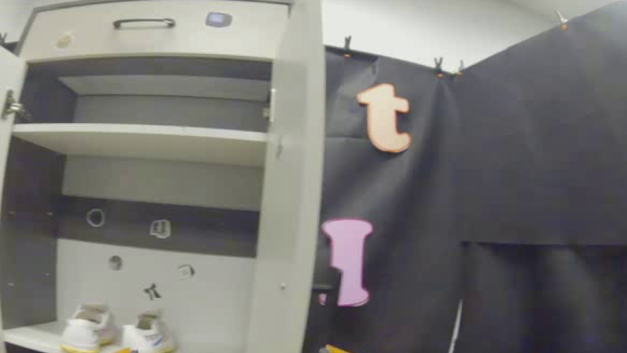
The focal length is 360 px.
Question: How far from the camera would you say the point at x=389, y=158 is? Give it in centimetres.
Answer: 119.2 centimetres

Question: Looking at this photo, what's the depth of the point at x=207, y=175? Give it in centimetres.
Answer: 78.7 centimetres

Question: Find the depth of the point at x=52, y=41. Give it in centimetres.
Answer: 48.0 centimetres

